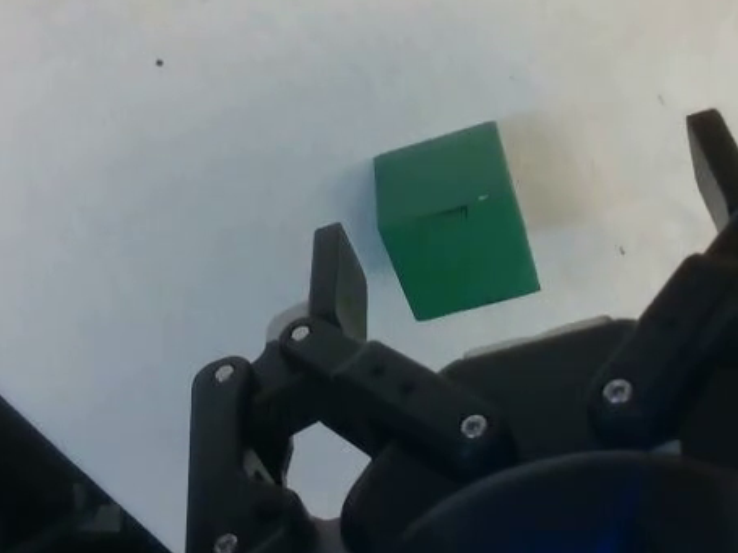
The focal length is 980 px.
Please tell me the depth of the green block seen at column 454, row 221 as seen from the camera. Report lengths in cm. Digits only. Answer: 35.5
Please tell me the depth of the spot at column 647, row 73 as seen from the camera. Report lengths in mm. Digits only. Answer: 376
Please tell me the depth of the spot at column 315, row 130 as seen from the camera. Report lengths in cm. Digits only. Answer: 38.8
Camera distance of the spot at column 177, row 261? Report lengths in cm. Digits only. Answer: 42.6
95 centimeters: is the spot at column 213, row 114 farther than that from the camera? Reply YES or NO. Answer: NO
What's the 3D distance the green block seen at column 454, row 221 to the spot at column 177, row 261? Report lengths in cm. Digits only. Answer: 13.4
